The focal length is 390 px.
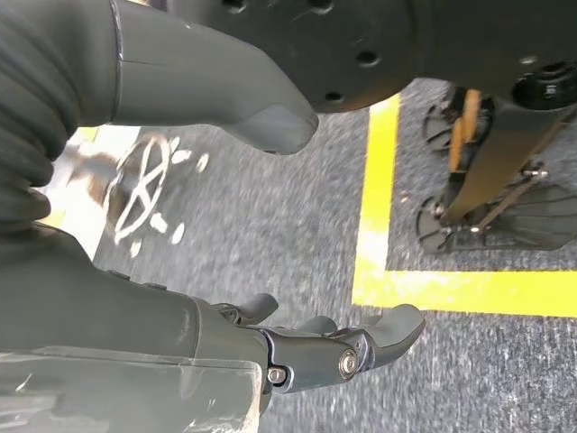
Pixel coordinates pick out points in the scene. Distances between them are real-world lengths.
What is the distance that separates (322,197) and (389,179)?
7.04 inches

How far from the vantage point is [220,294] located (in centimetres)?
106.4

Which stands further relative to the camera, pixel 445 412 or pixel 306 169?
pixel 306 169

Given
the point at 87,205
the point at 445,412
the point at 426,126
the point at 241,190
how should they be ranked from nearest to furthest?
the point at 445,412, the point at 426,126, the point at 241,190, the point at 87,205

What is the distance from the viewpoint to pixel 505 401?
57.2cm

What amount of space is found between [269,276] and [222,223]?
268 millimetres

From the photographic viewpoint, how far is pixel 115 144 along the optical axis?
5.864ft

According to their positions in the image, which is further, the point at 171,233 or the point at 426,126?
the point at 171,233

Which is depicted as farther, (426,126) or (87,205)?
(87,205)

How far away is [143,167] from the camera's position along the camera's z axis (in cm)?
158.3

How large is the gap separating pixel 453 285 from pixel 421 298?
6.5cm

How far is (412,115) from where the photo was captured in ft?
2.813

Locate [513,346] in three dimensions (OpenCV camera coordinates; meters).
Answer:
(0.360, 0.209, 0.589)

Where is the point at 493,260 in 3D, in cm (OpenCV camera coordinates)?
(35.9, 7.7, 65.0)

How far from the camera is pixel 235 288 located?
103.1 cm

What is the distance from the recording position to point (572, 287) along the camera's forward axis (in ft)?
1.854

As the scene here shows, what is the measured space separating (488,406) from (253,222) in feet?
2.286

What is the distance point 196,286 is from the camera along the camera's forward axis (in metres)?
1.138

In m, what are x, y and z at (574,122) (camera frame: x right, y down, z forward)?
(0.501, -0.165, 0.639)

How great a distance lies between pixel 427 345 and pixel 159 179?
1.136 metres

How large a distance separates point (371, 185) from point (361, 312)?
0.927 feet

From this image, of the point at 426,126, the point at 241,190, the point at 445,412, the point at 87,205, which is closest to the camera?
the point at 445,412

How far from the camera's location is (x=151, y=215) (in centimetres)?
142.3
